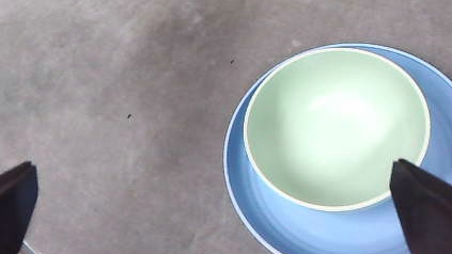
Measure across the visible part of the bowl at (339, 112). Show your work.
Real size ≈ 13.6 cm
Edge pixels: (276, 189), (396, 65)
Size in pixels = √((396 - 276)² + (189 - 65)²) = 173 px
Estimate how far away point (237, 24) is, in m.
0.526
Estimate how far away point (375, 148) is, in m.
0.396
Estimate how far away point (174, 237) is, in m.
0.412
